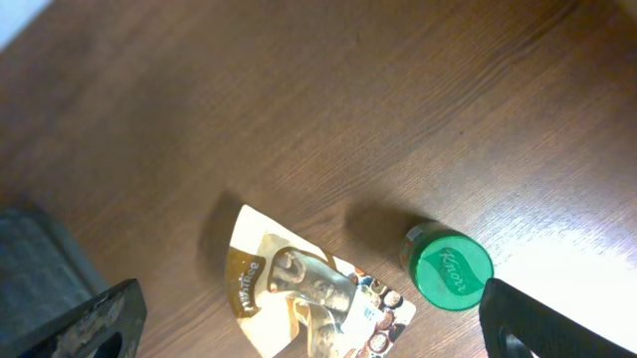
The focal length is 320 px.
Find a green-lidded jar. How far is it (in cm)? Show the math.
Location: (445, 260)
Opposite edges: (426, 297), (461, 232)
Size in the image = sqrt((461 - 426)**2 + (297 - 232)**2) = 74 px
Physical size ~ 6.2 cm
Depth = focal length * physical size / size in the image = 320 * 6.2 / 74 = 26.8 cm
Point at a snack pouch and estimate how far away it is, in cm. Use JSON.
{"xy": [293, 284], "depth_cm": 32.9}
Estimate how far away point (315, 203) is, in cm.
36.5
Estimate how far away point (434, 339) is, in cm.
35.5
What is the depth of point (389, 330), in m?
0.34
